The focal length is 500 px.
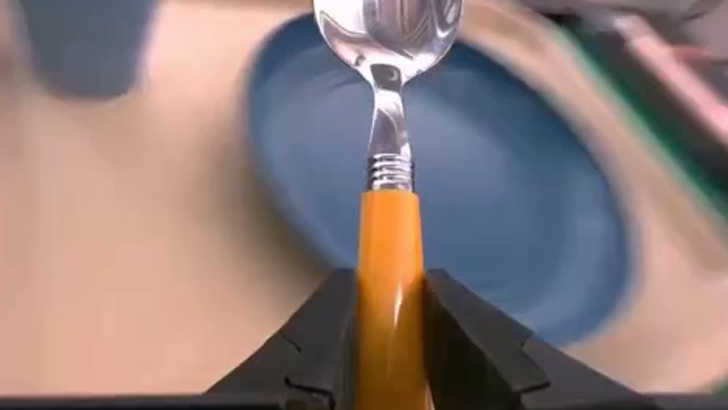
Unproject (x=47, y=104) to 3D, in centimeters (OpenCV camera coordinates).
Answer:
(-15.4, -4.9, 23.5)

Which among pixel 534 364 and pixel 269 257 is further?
pixel 269 257

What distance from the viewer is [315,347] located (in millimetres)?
69

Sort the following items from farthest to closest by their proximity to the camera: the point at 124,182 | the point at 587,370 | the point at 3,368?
the point at 124,182 → the point at 3,368 → the point at 587,370

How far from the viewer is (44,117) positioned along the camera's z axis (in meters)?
0.231

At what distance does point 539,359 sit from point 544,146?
0.349m

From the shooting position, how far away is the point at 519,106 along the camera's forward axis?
403 millimetres

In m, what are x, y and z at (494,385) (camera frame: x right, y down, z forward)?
(0.016, 0.023, 0.063)

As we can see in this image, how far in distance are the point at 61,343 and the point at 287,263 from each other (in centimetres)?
10.5

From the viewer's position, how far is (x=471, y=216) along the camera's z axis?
1.076 feet

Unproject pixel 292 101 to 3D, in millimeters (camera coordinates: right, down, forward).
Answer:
(-45, -64, 311)

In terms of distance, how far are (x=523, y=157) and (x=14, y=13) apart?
0.331 meters

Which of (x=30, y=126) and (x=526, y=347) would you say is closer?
(x=526, y=347)

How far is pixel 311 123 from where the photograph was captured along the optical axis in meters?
0.310

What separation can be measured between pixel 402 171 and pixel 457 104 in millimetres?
300

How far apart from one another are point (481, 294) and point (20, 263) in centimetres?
22.7

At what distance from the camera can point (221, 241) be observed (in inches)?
9.53

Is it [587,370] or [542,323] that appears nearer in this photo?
[587,370]

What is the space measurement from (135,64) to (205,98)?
4.4 centimetres

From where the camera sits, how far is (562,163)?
1.246 feet

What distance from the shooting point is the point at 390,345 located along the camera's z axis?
89 millimetres

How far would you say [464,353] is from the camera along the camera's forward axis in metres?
0.074

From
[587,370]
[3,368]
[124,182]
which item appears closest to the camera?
[587,370]
